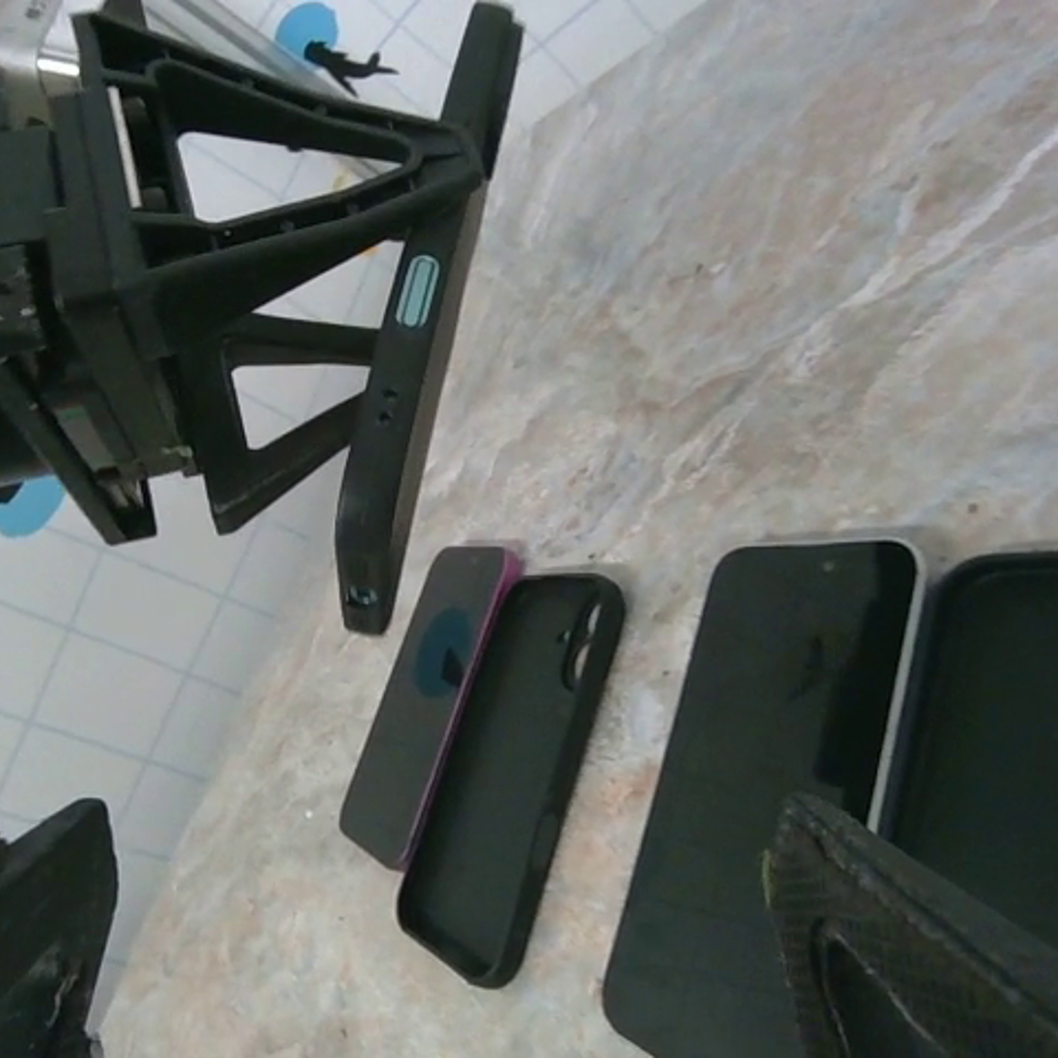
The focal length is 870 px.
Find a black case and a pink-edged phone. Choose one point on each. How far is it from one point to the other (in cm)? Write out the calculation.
Black case: at (470, 893), depth ≈ 31.6 cm
Pink-edged phone: at (470, 578), depth ≈ 40.2 cm
Offset in the image plane ≈ 11.1 cm
Depth offset = 40.2 − 31.6 = 8.6 cm
Total distance = √(offset in the image plane² + depth offset²) = √(11.1² + 8.6²) = 14.0 cm
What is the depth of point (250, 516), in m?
0.239
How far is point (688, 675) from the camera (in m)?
0.268
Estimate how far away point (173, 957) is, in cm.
52.4
